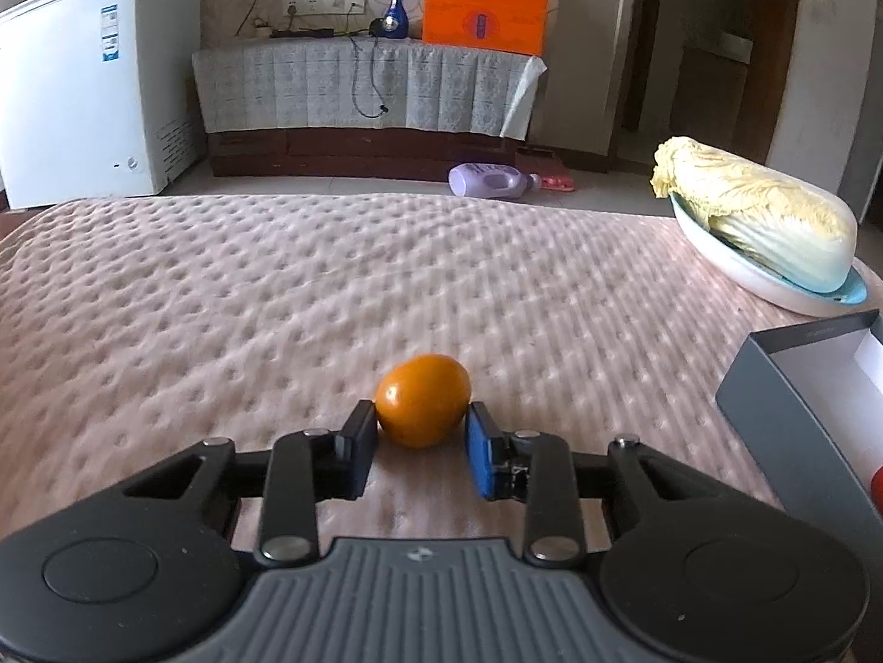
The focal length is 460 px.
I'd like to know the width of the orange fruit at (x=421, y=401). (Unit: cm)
Around 3.5 cm, I'd say.
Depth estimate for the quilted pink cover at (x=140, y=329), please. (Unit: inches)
About 8.0 in from the camera.
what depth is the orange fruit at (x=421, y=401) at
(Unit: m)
Around 0.146 m.
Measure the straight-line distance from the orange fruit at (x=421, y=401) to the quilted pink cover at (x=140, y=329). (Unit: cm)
Roughly 15.8 cm.
